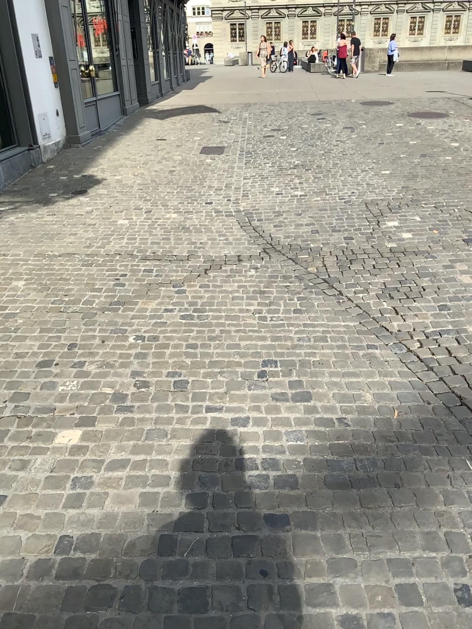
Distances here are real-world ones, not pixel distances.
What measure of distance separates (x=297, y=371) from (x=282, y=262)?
1.54m

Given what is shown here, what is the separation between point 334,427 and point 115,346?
4.41 feet

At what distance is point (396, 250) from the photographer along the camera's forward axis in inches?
168

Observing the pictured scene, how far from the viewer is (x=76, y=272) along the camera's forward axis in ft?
13.1

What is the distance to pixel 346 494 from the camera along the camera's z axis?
2016mm

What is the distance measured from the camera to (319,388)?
2666 mm

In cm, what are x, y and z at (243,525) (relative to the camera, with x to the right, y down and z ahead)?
(3, 78, 188)

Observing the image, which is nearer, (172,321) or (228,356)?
(228,356)

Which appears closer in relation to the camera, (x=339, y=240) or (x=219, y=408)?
(x=219, y=408)

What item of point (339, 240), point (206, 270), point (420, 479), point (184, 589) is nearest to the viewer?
point (184, 589)

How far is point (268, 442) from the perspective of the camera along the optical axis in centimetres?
230

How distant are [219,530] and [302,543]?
295 mm

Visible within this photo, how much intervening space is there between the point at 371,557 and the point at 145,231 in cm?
367

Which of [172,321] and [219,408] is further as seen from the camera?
[172,321]

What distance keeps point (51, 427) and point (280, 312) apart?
1.63 meters

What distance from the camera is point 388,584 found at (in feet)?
5.50

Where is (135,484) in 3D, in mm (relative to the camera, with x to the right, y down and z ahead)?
(-393, 695, 2061)

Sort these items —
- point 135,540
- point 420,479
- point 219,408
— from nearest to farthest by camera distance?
point 135,540 < point 420,479 < point 219,408

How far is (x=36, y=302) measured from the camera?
3543 millimetres

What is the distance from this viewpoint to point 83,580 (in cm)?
168

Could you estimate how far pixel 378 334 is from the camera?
3152 mm

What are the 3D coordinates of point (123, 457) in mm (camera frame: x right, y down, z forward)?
(-470, 627, 2197)

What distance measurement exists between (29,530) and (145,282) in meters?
2.22
